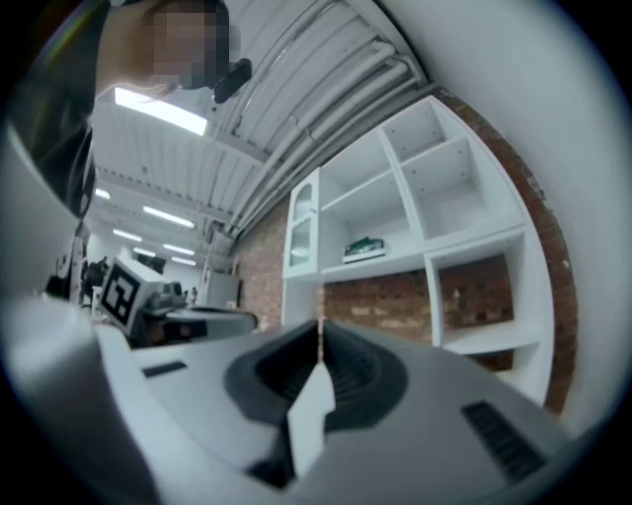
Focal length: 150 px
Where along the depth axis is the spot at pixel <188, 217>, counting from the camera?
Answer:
Maybe 301 cm.
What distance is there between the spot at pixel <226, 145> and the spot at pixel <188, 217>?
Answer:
Close to 280 cm.
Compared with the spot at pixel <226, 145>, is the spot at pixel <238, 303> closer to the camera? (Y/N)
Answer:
N
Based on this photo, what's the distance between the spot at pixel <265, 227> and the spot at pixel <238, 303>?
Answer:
roughly 147 cm
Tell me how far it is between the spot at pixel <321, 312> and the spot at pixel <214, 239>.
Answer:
Estimated: 385 cm.
